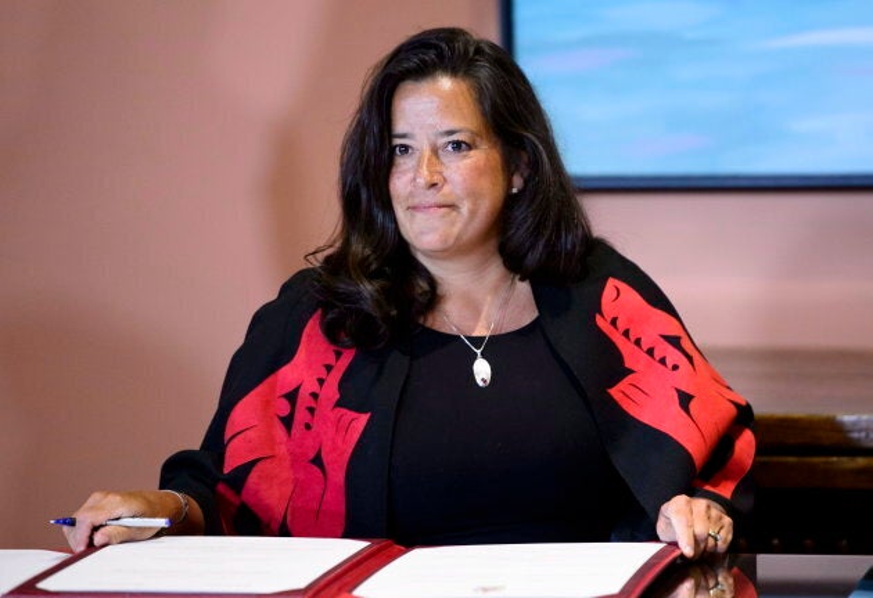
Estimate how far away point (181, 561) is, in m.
3.644
